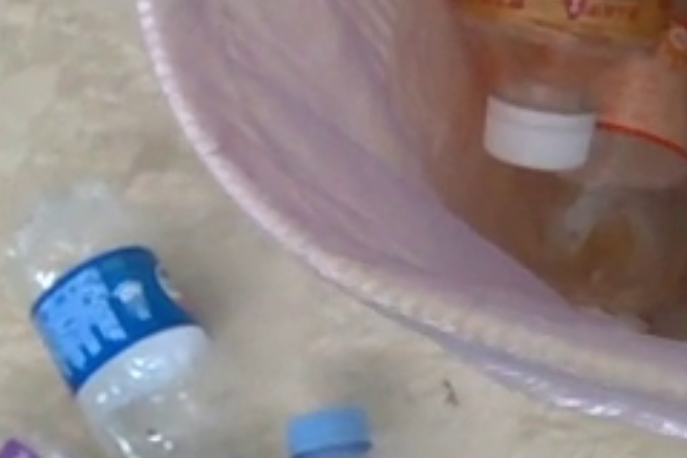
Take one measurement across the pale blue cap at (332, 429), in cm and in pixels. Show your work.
Real span ≈ 3.1 cm
Edges: (286, 437), (368, 423)
Apparent span = √((368 − 286)² + (437 − 423)²) = 83 px
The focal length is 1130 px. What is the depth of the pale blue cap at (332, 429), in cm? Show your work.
Depth = focal length × real span / apparent span = 1130 × 3.1 / 83 = 42.2 cm
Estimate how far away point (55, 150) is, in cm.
53.5
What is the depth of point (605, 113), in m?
0.328
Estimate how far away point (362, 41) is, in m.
0.243
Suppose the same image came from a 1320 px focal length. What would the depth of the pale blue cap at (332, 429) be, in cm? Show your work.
Depth = focal length × real span / apparent span = 1320 × 3.1 / 83 = 49.3 cm
